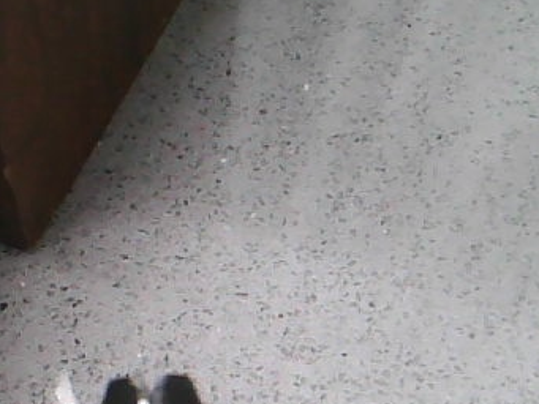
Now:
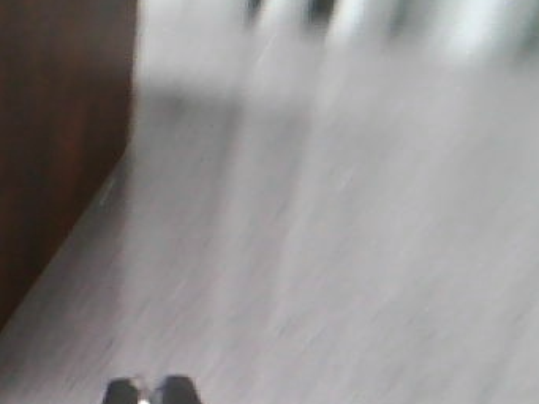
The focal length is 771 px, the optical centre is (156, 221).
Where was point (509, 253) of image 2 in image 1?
out of view
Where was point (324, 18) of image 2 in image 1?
out of view
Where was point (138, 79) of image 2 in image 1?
out of view
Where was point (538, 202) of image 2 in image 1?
out of view
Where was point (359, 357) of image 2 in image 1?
[529, 180]
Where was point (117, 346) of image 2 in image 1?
[234, 158]
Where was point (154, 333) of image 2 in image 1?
[277, 142]
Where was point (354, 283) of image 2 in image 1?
[536, 74]
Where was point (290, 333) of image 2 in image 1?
[444, 145]
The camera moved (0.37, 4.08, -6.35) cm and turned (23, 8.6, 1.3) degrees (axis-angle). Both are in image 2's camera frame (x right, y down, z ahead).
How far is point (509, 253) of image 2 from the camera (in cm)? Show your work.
Match in image 1: out of view, so can't triangulate
Depth ≈ 45.4 cm
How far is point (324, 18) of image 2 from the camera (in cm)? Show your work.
Match in image 1: out of view, so can't triangulate
Depth ≈ 72.1 cm
